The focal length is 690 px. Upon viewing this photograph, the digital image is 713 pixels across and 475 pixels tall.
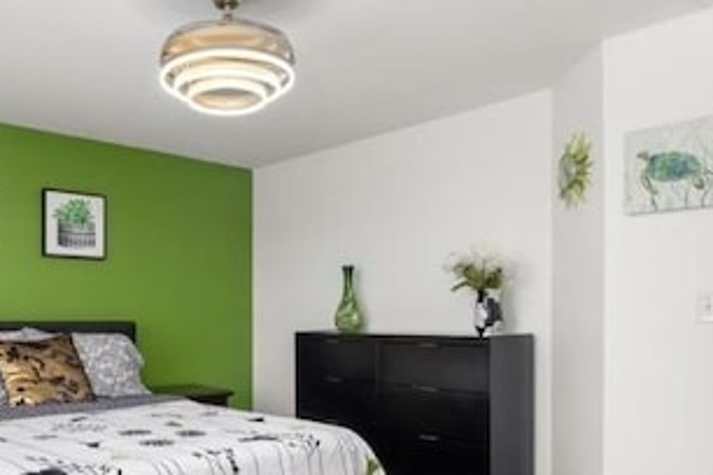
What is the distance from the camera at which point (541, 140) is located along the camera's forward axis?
3.99 meters

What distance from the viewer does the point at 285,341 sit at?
16.9 feet

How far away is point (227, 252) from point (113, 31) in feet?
8.58

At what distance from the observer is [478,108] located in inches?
167

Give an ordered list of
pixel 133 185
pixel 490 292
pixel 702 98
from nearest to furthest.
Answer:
pixel 702 98 < pixel 490 292 < pixel 133 185

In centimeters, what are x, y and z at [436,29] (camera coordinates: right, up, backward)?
(30, 84, -308)

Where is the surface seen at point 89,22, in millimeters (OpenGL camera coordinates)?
(-1075, 860, -2738)

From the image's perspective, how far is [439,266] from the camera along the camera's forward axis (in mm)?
4360

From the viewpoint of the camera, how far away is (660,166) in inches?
123

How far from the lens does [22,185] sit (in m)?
3.99

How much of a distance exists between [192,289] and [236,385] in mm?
853

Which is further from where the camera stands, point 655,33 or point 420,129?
point 420,129

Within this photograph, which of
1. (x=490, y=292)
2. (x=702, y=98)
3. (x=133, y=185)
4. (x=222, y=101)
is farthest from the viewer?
(x=133, y=185)

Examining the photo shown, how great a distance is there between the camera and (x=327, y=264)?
4.96m

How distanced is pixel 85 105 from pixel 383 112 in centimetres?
171

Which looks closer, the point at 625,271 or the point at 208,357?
the point at 625,271

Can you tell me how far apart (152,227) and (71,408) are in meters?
1.84

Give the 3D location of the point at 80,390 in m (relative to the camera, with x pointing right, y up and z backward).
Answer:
(-1.44, -0.79, -3.37)

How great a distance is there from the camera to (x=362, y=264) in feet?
15.6

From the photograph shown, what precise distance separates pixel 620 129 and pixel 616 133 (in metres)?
0.03

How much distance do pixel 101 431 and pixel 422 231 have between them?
246cm

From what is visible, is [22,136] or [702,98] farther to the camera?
[22,136]

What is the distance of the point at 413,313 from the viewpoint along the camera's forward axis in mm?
4442
